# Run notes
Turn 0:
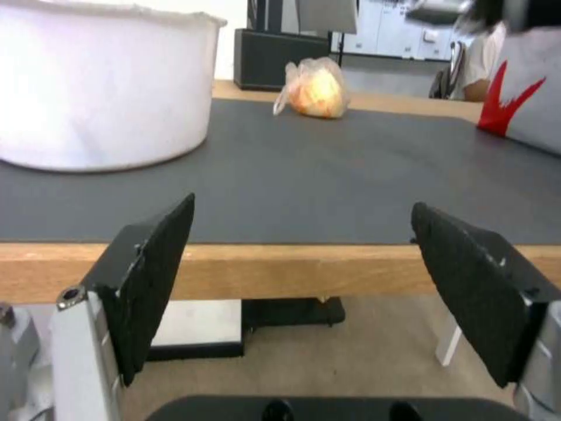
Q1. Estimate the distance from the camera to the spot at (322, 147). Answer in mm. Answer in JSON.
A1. {"result_mm": 352}

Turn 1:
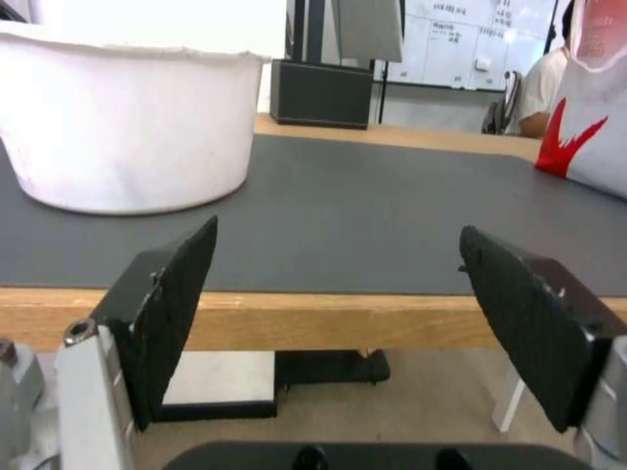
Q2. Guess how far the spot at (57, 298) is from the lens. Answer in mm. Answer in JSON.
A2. {"result_mm": 186}

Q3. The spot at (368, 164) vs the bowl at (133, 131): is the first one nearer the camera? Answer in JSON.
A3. {"result": false}

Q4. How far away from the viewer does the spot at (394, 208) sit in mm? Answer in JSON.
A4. {"result_mm": 334}

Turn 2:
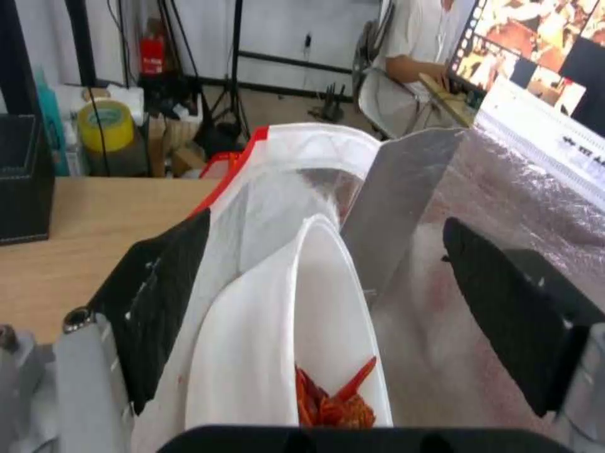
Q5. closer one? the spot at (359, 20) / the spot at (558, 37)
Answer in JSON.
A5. {"result": "spot at (558, 37)"}

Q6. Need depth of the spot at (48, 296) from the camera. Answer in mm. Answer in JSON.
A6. {"result_mm": 406}

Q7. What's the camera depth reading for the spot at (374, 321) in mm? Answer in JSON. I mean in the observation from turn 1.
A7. {"result_mm": 215}

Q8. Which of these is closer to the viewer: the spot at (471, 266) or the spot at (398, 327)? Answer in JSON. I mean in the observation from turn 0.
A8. {"result": "spot at (471, 266)"}

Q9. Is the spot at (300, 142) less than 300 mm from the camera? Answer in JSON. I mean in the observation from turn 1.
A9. {"result": false}

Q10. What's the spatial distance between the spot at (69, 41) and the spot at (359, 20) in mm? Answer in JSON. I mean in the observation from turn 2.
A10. {"result_mm": 2387}

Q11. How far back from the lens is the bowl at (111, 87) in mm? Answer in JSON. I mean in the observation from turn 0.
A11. {"result_mm": 211}

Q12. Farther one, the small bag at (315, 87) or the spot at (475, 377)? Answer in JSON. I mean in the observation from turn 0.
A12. {"result": "spot at (475, 377)"}

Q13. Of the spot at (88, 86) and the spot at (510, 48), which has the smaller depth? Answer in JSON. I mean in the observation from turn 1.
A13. {"result": "spot at (88, 86)"}

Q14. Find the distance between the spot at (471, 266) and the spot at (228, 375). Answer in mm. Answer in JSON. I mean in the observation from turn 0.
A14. {"result_mm": 1055}

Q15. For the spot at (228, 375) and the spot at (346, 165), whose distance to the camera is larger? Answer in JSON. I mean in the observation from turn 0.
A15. {"result": "spot at (228, 375)"}

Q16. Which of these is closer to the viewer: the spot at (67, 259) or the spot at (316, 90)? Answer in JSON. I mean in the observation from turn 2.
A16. {"result": "spot at (67, 259)"}

